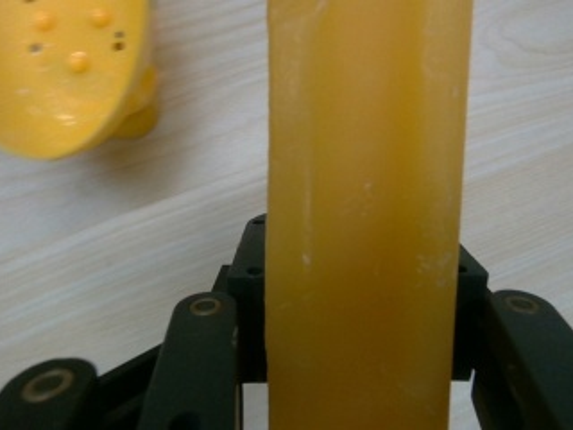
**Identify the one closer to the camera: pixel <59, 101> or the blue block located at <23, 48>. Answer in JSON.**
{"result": null}

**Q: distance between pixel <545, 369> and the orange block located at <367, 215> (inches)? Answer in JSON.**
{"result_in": 1.3}

